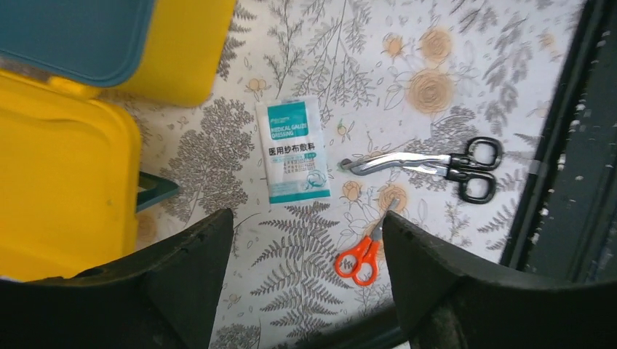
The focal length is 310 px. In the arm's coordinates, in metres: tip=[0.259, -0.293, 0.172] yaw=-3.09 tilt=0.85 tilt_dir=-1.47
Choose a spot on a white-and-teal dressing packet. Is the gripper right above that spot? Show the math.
White-and-teal dressing packet: pixel (288, 116)
Where the gripper would land: (316, 194)
Offset right in the picture ≈ -0.027 m
Offset up in the picture ≈ 0.074 m
Picture right, in the arm's axes = (cos(yaw), sin(yaw)) = (cos(-3.09), sin(-3.09)) = (-0.999, -0.052)
Picture up, in the arm's axes = (-sin(yaw), cos(yaw)) = (0.052, -0.999)
Move = offset right × picture right + offset up × picture up = -0.027 × (-0.999, -0.052) + 0.074 × (0.052, -0.999) = (0.031, -0.073) m
Target = tip + move = (0.259, -0.293) + (0.031, -0.073) = (0.290, -0.366) m
Length of the move = √(0.031² + (-0.073)²) = 0.079 m
Lined up (within 0.02 m)? 0.079 ≥ 0.02, so no
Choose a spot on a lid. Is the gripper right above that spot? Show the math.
Lid: pixel (78, 38)
Where the gripper would land: (316, 194)
Offset right in the picture ≈ -0.149 m
Offset up in the picture ≈ 0.107 m
Picture right, in the arm's axes = (cos(yaw), sin(yaw)) = (cos(-3.09), sin(-3.09)) = (-0.999, -0.052)
Picture up, in the arm's axes = (-sin(yaw), cos(yaw)) = (0.052, -0.999)
Move = offset right × picture right + offset up × picture up = -0.149 × (-0.999, -0.052) + 0.107 × (0.052, -0.999) = (0.154, -0.099) m
Target = tip + move = (0.259, -0.293) + (0.154, -0.099) = (0.413, -0.392) m
Length of the move = √(0.154² + (-0.099)²) = 0.183 m
Lined up (within 0.02 m)? 0.183 ≥ 0.02, so no
